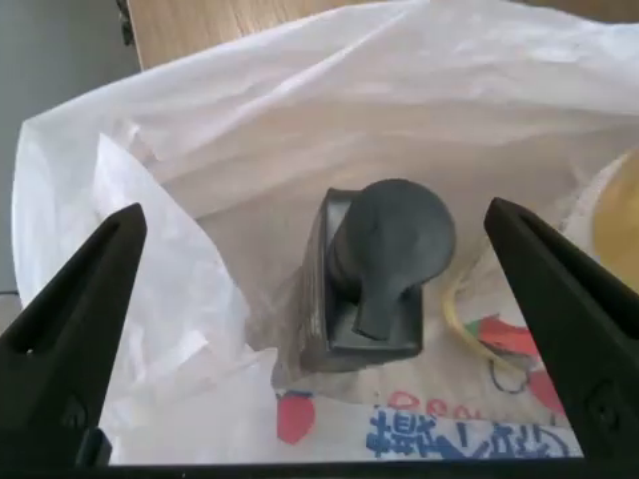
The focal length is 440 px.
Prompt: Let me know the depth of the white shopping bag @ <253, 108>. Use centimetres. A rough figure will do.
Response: 17 cm

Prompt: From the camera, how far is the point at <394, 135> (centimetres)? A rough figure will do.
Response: 21 cm

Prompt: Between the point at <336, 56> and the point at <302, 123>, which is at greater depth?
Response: the point at <302, 123>

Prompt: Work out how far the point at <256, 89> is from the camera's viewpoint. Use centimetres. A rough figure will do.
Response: 17 cm

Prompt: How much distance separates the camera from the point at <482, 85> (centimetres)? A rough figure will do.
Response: 18 cm

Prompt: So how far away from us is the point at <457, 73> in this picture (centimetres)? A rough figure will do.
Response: 18 cm

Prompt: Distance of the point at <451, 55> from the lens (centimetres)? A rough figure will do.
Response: 18 cm

